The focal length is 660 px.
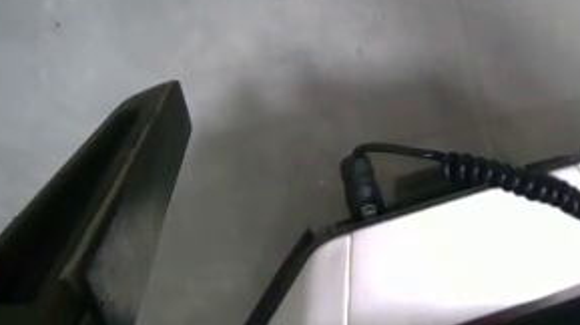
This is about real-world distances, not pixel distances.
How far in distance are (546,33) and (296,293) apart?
42.1cm

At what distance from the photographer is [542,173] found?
0.45 metres

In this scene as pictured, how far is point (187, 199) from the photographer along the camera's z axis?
2.301 ft

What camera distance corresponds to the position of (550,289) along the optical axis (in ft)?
1.51

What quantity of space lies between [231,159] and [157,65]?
0.12m

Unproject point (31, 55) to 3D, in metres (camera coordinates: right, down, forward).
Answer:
(-0.259, -0.110, 0.696)

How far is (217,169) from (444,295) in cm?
31.2

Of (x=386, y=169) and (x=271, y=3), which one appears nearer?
(x=386, y=169)

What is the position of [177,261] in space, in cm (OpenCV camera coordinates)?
(-11.4, 10.2, 70.7)

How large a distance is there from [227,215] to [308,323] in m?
0.25

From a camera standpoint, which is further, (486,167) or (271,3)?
(271,3)

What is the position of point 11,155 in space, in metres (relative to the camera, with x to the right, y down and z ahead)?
(-0.278, -0.009, 0.703)

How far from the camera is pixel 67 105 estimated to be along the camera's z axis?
0.70 metres

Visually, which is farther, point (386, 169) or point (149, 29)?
point (149, 29)

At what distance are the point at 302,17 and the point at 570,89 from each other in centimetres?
30.6

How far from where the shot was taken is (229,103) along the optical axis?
2.283 ft

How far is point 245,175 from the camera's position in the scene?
0.70m

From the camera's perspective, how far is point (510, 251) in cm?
45.9

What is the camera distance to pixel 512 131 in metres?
0.69

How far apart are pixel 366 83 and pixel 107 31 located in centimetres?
27.1

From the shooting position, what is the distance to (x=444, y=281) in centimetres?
46.4
